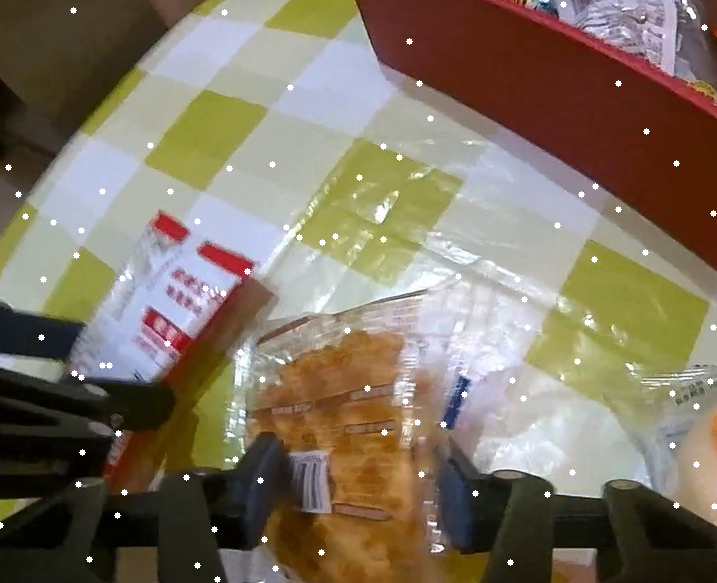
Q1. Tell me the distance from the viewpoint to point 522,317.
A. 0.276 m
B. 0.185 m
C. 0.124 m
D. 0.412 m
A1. B. 0.185 m

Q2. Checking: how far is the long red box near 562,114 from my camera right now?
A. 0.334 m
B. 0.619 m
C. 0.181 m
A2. C. 0.181 m

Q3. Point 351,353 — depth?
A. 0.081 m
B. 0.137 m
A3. B. 0.137 m

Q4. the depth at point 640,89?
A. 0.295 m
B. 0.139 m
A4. B. 0.139 m

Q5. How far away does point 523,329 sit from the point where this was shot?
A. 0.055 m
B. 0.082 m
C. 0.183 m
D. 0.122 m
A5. C. 0.183 m

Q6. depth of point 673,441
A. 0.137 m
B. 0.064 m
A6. A. 0.137 m

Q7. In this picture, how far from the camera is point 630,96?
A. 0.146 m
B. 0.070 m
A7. A. 0.146 m

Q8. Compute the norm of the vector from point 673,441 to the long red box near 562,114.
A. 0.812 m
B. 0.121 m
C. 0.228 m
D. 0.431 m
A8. B. 0.121 m

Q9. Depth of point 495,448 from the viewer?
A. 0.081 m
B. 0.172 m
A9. B. 0.172 m

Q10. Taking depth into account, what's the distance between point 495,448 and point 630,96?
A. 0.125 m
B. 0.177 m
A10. A. 0.125 m

